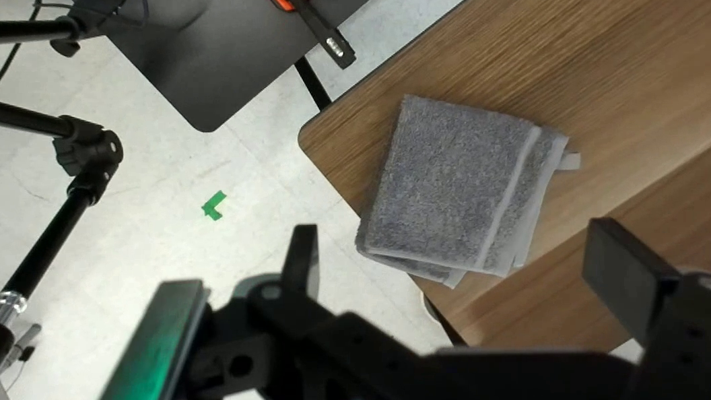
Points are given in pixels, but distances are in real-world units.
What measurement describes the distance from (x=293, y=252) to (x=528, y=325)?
0.515 m

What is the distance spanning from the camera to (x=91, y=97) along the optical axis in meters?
1.194

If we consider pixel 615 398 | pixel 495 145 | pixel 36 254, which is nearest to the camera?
pixel 615 398

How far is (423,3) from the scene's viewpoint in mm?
1071

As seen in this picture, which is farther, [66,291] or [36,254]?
[66,291]

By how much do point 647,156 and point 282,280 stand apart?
50.5 cm

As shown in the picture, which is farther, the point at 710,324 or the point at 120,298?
the point at 120,298

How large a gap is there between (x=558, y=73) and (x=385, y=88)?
6.65 inches

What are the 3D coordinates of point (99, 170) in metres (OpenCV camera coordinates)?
(-0.223, -0.026, 0.440)

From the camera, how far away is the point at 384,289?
141.0 centimetres

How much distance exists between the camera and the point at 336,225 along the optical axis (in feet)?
4.328

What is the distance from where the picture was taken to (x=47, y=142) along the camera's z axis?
1235 mm

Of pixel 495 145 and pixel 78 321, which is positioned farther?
pixel 78 321

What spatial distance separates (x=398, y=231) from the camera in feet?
1.686

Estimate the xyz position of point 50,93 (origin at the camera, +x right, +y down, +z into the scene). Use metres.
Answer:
(-0.718, -0.253, 1.190)

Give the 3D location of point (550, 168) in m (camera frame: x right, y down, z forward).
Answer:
(0.192, -0.031, 0.477)

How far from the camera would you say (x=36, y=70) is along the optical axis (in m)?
1.170

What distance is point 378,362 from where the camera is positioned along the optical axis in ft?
0.279

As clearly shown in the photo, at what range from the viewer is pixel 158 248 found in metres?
1.340

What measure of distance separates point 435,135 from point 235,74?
7.89 inches

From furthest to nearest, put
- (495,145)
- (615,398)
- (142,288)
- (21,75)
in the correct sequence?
(142,288) > (21,75) > (495,145) > (615,398)

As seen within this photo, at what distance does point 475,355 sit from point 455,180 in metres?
0.402

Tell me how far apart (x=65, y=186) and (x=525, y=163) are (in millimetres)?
1203
